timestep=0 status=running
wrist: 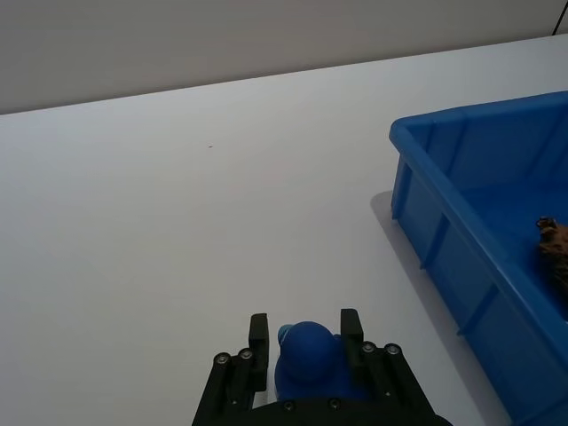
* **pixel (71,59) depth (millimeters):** 378
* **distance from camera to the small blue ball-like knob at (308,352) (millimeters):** 144
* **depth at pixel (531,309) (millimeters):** 125
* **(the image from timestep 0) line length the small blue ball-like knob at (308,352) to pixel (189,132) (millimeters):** 260
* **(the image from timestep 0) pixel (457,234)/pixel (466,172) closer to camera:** pixel (457,234)
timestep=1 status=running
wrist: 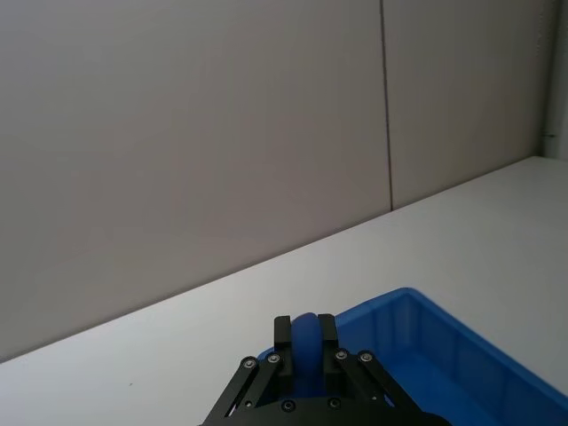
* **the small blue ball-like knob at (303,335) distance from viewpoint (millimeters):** 159
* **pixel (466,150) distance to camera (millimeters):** 717
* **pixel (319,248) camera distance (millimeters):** 587
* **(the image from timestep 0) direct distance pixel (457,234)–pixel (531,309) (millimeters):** 54
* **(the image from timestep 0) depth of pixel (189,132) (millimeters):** 341
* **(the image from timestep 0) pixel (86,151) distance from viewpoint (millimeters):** 321
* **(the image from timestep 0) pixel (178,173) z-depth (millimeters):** 297
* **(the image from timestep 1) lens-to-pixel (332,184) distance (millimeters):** 597
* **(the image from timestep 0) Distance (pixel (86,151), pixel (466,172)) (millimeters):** 321
